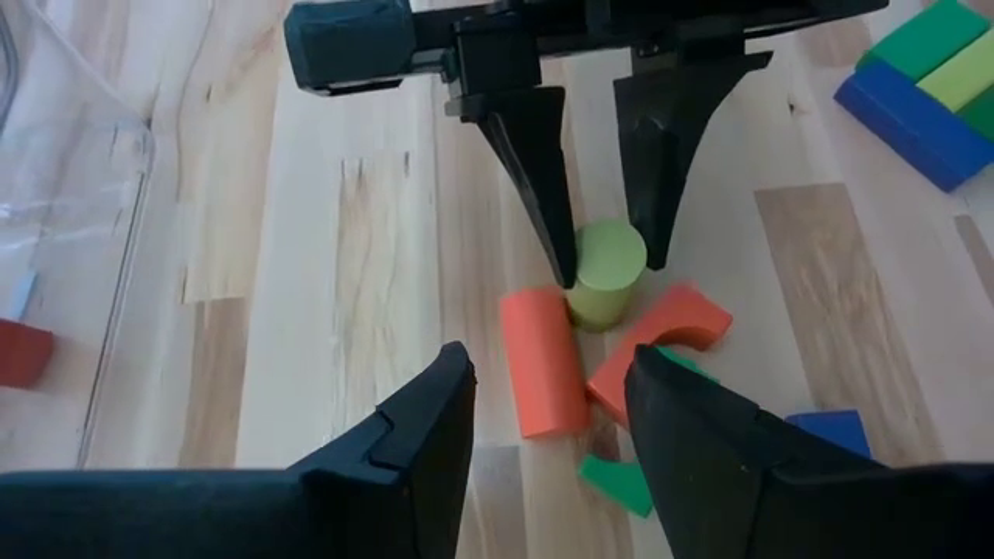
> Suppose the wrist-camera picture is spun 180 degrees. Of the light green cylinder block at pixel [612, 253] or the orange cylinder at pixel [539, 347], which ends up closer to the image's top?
the orange cylinder
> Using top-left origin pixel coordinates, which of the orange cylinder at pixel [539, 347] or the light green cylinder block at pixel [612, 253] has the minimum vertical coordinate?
the light green cylinder block
